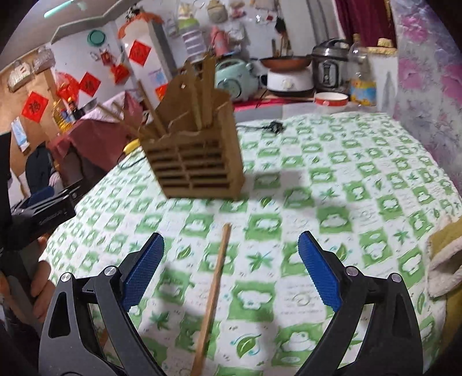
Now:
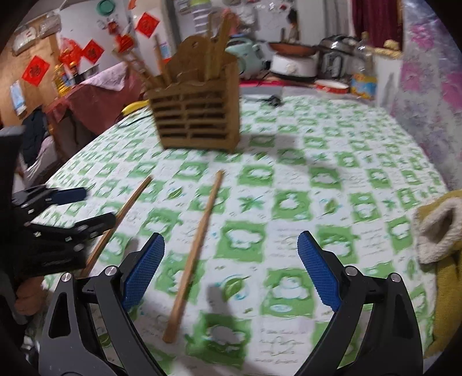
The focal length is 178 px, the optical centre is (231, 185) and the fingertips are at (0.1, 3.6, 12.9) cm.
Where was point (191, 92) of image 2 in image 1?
[186, 143]
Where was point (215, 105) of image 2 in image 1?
[213, 155]
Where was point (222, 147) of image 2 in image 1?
[226, 195]
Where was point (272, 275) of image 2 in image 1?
[283, 331]
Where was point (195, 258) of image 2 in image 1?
[209, 319]
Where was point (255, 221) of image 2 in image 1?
[265, 280]
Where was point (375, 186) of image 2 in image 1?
[386, 218]
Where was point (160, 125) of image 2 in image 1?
[159, 176]
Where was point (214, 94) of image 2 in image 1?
[210, 143]
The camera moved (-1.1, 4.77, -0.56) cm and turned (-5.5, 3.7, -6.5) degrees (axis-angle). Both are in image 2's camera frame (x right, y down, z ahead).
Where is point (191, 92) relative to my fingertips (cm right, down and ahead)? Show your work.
Match in image 1: (186, 143)
Lens distortion: too large to triangulate
Estimated depth ≈ 23.0 cm
Right of the camera ≈ -5.8 cm
Down from the camera ≈ -13.5 cm
From the fingertips = (right, down, depth) − fingertips = (-5.8, -13.5, 23.0) − (0.1, 3.6, 12.9) = (-5.9, -17.1, 10.1) cm
Would the fingertips close on that exact spot? no
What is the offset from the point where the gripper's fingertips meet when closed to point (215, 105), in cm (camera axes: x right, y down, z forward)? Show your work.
Match in image 1: (213, 155)
Lens distortion: too large to triangulate
Estimated depth ≈ 23.5 cm
Right of the camera ≈ -2.3 cm
Down from the camera ≈ -11.3 cm
From the fingertips = (right, down, depth) − fingertips = (-2.3, -11.3, 23.5) − (0.1, 3.6, 12.9) = (-2.4, -14.9, 10.6) cm
Would the fingertips close on that exact spot? no
